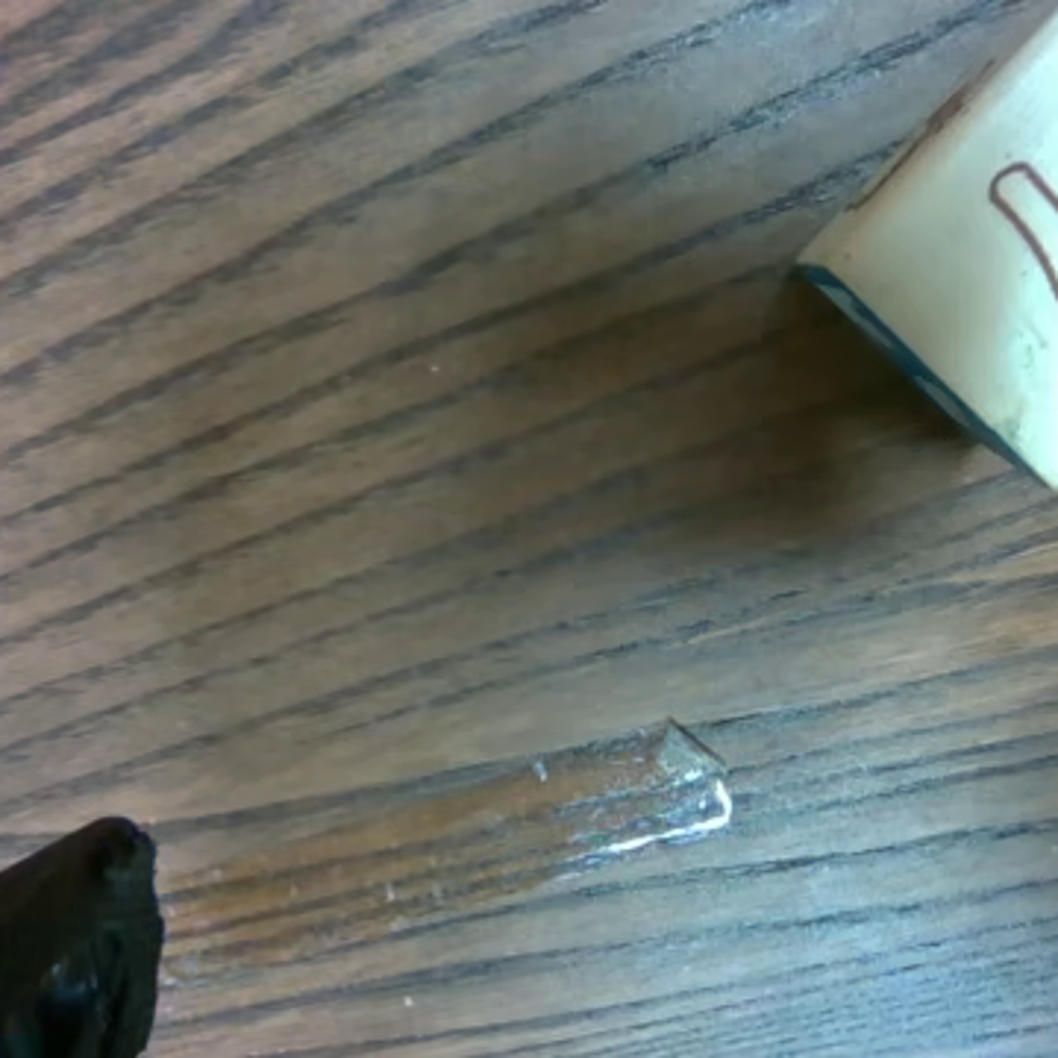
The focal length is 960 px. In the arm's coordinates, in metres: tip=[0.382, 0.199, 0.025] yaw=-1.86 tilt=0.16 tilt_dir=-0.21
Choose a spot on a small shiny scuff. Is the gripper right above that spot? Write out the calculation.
Small shiny scuff: pixel (642, 800)
Spot straight below the gripper: (661, 730)
Error right in the picture ≈ -0.002 m
Error up in the picture ≈ -0.010 m
Picture right, in the arm's axes = (cos(yaw), sin(yaw)) = (cos(-1.86), sin(-1.86)) = (-0.285, -0.958)
Picture up, in the arm's axes = (-sin(yaw), cos(yaw)) = (0.958, -0.285)
Move = error right × picture right + error up × picture up = -0.002 × (-0.285, -0.958) + (-0.010) × (0.958, -0.285) = (-0.009, 0.005) m
New position = tip + move = (0.382, 0.199) + (-0.009, 0.005) = (0.373, 0.204) m
Length of the move = √((-0.009)² + 0.005²) = 0.010 m
Lined up (within 0.02 m)? 0.010 < 0.02, so yes
